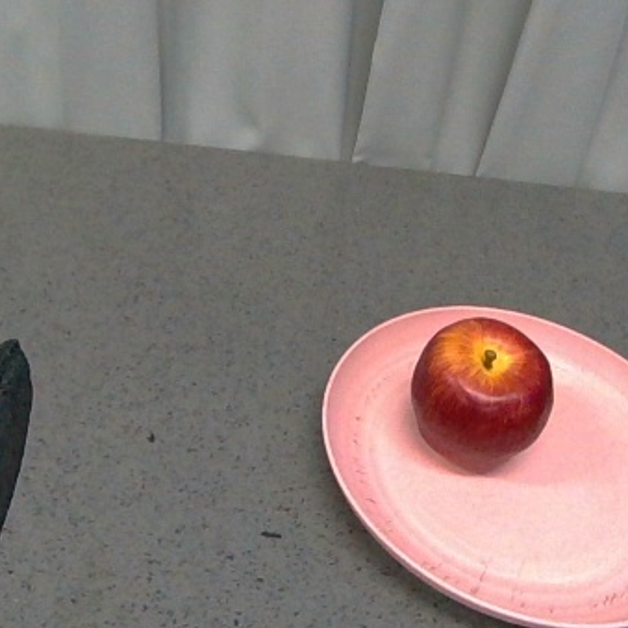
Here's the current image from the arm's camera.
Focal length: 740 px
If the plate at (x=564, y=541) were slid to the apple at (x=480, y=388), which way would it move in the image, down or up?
Up
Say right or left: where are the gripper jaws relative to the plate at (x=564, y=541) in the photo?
Left
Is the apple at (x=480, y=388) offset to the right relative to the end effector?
Yes
